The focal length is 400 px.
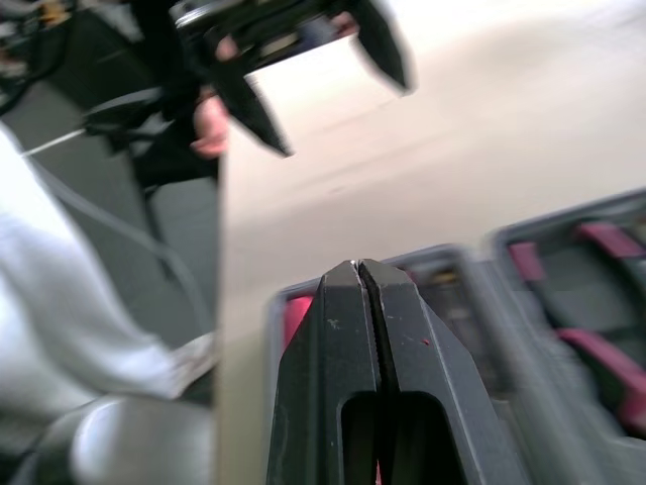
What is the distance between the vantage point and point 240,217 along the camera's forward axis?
1.141 ft

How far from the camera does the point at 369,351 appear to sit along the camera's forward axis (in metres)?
0.062

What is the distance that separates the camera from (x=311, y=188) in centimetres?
34.4

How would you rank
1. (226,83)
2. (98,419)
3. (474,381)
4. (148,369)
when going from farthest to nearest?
(148,369) > (98,419) > (226,83) > (474,381)

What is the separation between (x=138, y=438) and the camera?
0.313m

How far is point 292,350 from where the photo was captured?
0.067 meters

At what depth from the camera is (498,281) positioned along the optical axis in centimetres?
19.9

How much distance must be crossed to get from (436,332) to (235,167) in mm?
377

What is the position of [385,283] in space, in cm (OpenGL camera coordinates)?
(1.2, -0.7, -7.6)

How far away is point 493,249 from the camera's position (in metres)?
0.218

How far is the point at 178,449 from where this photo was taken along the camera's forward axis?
12.67 inches

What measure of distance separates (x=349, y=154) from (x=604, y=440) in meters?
0.279

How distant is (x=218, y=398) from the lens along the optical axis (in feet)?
0.745

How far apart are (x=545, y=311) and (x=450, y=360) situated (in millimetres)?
151

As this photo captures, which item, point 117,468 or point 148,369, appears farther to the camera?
point 148,369

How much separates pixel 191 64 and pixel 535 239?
0.210 metres

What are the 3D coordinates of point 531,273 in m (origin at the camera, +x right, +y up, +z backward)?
(0.108, -0.015, -0.204)

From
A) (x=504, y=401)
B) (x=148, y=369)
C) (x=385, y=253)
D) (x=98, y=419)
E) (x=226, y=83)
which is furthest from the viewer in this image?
(x=148, y=369)

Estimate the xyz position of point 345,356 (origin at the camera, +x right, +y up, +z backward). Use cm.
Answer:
(0.3, -1.7, -6.1)

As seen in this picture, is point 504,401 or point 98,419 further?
point 98,419

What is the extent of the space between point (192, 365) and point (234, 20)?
1081 millimetres

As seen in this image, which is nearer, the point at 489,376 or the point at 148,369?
the point at 489,376

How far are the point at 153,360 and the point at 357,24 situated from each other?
1004 millimetres
